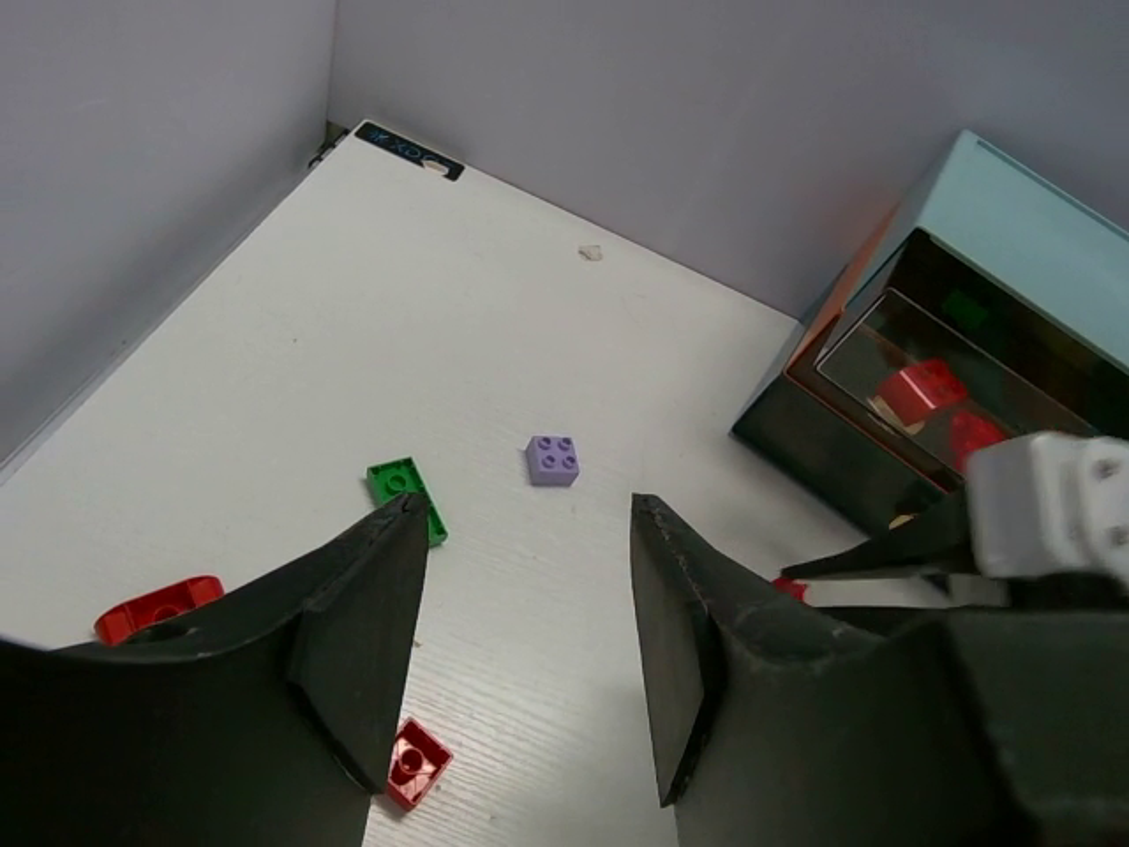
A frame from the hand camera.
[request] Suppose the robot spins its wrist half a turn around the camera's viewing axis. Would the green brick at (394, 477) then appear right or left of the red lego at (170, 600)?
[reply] left
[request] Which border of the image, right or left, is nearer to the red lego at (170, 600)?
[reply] left
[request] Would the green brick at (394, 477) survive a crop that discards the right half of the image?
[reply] yes
